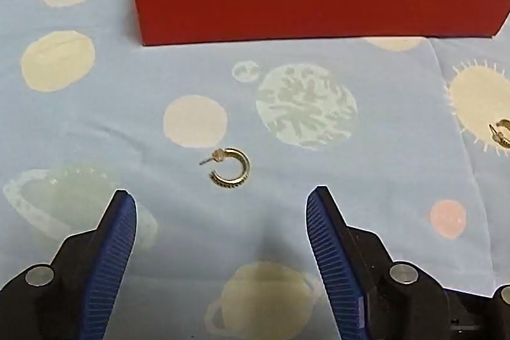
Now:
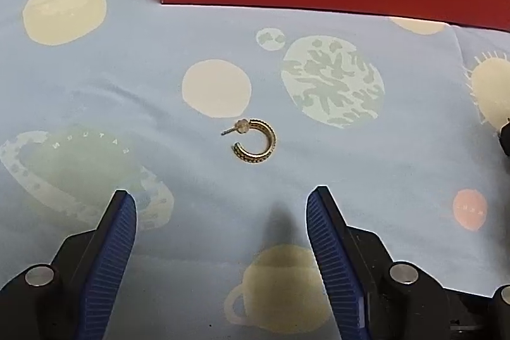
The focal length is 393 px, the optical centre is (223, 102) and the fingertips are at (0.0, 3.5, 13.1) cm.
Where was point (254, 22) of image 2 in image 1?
[230, 57]
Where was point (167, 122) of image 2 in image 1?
[151, 155]
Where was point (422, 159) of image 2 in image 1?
[398, 173]
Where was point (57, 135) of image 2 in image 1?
[55, 172]
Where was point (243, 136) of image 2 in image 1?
[219, 164]
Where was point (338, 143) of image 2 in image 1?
[312, 163]
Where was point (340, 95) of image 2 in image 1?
[312, 119]
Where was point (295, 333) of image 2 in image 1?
out of view
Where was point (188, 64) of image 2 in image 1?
[168, 101]
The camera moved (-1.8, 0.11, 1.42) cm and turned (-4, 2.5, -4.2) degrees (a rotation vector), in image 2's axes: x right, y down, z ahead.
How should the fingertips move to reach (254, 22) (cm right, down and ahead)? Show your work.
Same point in image 1: (230, 57)
Lens distortion: small
Corrected for the turn = (230, 57) rotated by (4, -2.5, 4.2) degrees = (217, 29)
Disparity in x = 217 - 254 = -37 px
Pixels from centre = 217 - 223 = -6 px
Depth = (focal length * move right - pixels from centre * move ahead) / disparity = (393 * (-1.8) - (-6) * 1.42) / (-37) = (-707.4 - (-8.52)) / (-37) = -698.88 / (-37) = 18.9 cm
Right of the camera = (x - centre x) * depth / focal length = (254 - 223) * 18.9 / 393 = 1.5 cm
Down from the camera = (y - centre y) * depth / focal length = (22 - 102) * 18.9 / 393 = -3.8 cm
Offset = (right, down, depth) - fingertips = (1.5, -3.8, 18.9) - (0.0, 3.5, 13.1) = (1.5, -7.3, 5.8) cm
Between the fingers? no
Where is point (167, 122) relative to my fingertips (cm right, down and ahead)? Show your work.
Same point in image 1: (151, 155)
Lens distortion: small
Corrected for the turn = (151, 155) rotated by (4, -2.5, 4.2) degrees = (131, 122)
Disparity in x = 131 - 167 = -36 px
Pixels from centre = 131 - 223 = -92 px
Depth = (focal length * move right - pixels from centre * move ahead) / disparity = (393 * (-1.8) - (-92) * 1.42) / (-36) = (-707.4 - (-130.64)) / (-36) = -576.76 / (-36) = 16.0 cm
Right of the camera = (x - centre x) * depth / focal length = (167 - 223) * 16.0 / 393 = -2.3 cm
Down from the camera = (y - centre y) * depth / focal length = (122 - 102) * 16.0 / 393 = 0.8 cm
Offset = (right, down, depth) - fingertips = (-2.3, 0.8, 16.0) - (0.0, 3.5, 13.1) = (-2.3, -2.7, 2.9) cm
Between the fingers? no
